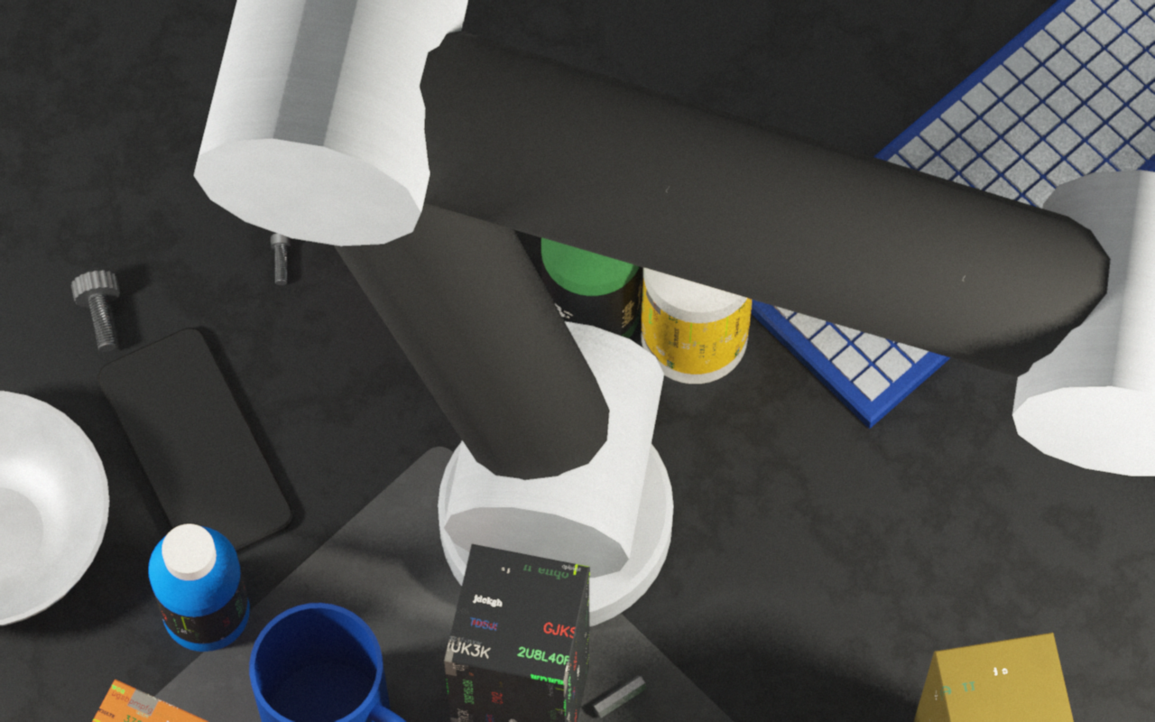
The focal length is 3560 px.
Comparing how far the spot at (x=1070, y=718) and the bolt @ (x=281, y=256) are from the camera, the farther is the bolt @ (x=281, y=256).
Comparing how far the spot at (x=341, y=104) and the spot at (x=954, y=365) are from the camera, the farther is the spot at (x=954, y=365).
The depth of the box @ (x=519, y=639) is 2.0 metres.
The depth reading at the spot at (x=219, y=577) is 2.1 metres.
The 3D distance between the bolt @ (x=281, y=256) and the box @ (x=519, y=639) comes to 0.4 metres.
